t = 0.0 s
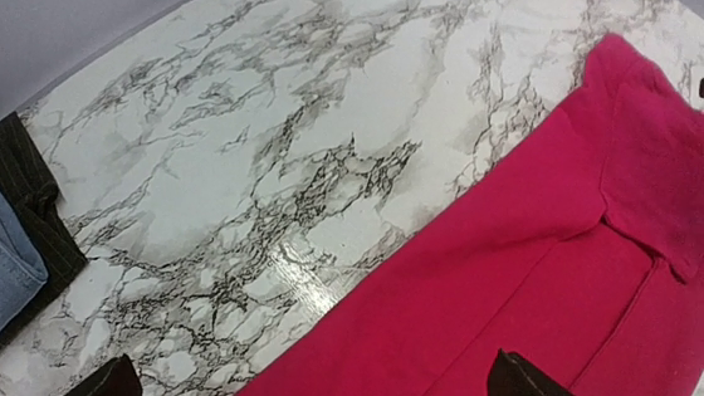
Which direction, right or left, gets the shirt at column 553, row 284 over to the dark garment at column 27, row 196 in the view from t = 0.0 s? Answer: left
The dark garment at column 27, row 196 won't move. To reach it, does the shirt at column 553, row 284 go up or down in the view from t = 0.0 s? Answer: up
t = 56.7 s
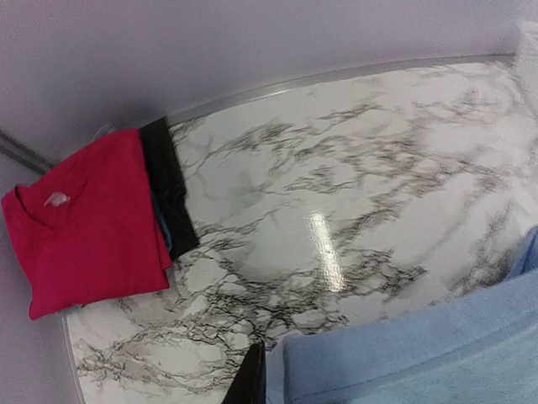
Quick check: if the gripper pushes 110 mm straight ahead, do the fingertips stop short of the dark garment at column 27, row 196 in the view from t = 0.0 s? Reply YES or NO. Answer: YES
